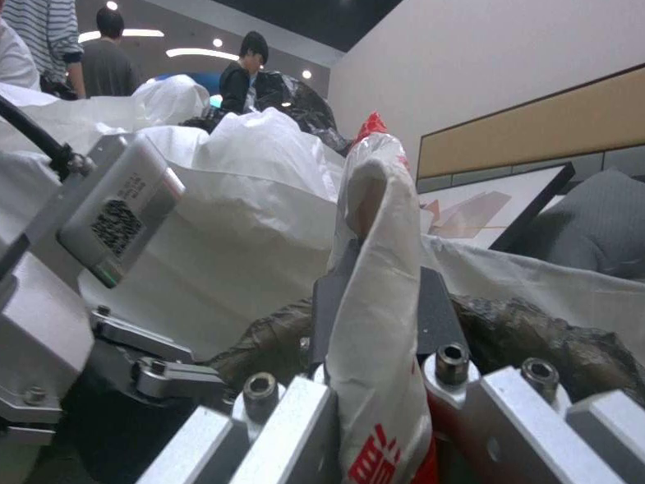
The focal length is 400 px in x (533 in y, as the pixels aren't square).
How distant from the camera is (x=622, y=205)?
1.000 m

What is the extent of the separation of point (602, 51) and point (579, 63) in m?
0.097

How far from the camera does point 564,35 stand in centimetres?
176.4

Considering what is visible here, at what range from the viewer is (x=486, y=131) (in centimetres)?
209.3

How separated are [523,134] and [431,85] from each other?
898mm

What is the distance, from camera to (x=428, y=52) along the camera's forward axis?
8.937 ft

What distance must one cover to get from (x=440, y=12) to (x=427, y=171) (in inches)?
33.08

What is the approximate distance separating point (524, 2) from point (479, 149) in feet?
1.931

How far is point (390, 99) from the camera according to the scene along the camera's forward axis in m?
3.089

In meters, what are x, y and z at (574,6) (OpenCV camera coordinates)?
(1.117, -0.784, 1.740)

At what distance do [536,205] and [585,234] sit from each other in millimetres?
128

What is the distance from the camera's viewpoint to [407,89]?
290.2cm

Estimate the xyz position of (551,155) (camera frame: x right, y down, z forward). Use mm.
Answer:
(986, -278, 1684)

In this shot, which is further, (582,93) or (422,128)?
(422,128)

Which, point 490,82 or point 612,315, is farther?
point 490,82

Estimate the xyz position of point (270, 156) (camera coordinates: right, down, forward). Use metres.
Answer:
(-0.067, -0.084, 0.531)

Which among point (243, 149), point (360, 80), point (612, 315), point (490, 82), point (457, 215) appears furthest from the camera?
point (360, 80)

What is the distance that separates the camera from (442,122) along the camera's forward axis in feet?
8.107

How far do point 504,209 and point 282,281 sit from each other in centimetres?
81.9

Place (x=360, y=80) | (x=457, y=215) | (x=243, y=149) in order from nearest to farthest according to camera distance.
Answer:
(x=243, y=149), (x=457, y=215), (x=360, y=80)

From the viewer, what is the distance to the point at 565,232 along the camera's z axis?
3.426 feet

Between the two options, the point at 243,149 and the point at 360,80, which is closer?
the point at 243,149

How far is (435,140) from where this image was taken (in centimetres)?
249.2
